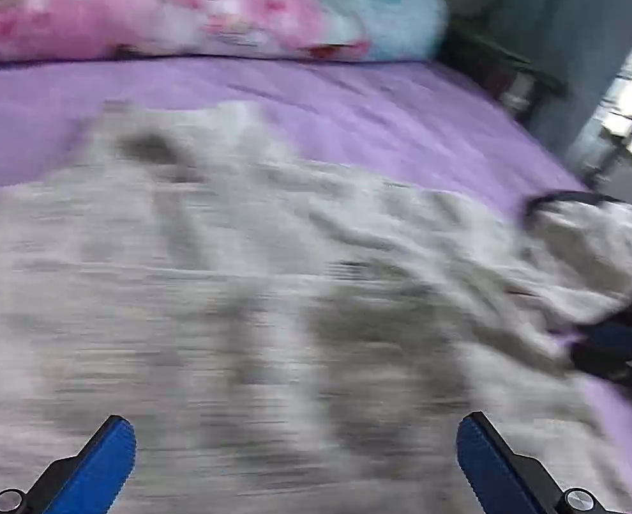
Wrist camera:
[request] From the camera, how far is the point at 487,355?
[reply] 12.5 inches
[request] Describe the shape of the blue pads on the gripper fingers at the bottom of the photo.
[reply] They are elongated and flat, with rounded tips.
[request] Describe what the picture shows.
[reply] A blurry view of a rumpled grey garment or cloth spread on a purple surface, with a pink and blue patterned item behind it and blue gripper fingers at the bottom.
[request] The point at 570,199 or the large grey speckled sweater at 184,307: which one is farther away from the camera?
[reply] the point at 570,199
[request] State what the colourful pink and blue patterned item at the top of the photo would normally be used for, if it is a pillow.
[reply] A pillow is normally used for resting the head on.
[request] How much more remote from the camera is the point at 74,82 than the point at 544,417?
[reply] 7.2 inches
